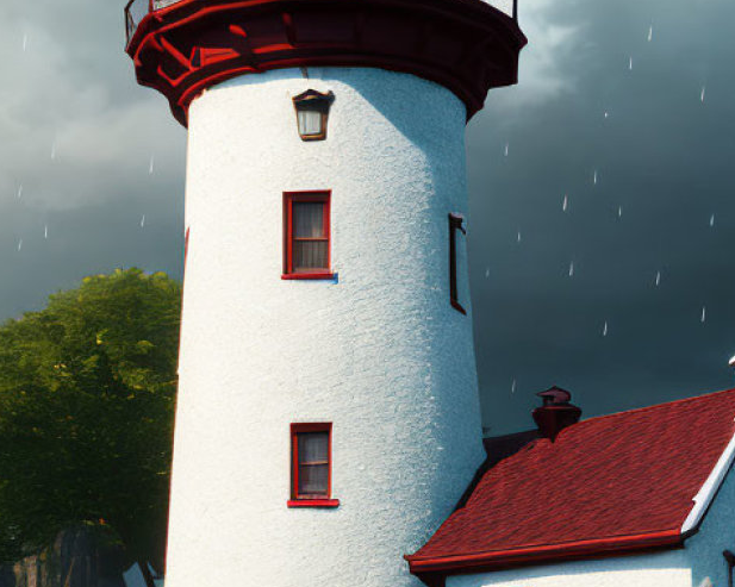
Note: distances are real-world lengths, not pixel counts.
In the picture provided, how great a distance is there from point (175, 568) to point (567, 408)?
29.9 feet

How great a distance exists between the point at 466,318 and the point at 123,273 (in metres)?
19.5

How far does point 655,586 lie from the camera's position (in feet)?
75.6

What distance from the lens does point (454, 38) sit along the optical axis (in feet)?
97.1

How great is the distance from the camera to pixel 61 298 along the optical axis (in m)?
47.2

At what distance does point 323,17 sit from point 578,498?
11.0 meters

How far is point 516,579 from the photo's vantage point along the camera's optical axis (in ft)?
85.0

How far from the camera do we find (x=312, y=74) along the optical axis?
2881 centimetres

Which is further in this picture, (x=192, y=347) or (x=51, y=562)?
(x=51, y=562)

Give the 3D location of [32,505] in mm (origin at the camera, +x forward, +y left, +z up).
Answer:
(42984, 10488, -6645)

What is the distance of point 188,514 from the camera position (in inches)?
1120

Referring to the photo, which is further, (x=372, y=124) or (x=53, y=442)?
(x=53, y=442)

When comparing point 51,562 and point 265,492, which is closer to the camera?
point 265,492

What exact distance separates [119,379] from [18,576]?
29.2 ft

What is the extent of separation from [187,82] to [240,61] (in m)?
1.76

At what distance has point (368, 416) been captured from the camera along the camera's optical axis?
27663 millimetres

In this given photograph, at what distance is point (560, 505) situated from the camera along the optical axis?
2617cm

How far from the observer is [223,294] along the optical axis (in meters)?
28.5

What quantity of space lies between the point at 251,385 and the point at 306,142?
514cm

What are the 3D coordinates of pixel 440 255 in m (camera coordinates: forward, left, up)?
(29.19, -1.53, 0.80)

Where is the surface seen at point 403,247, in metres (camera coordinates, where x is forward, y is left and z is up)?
(28.57, -0.74, 0.96)
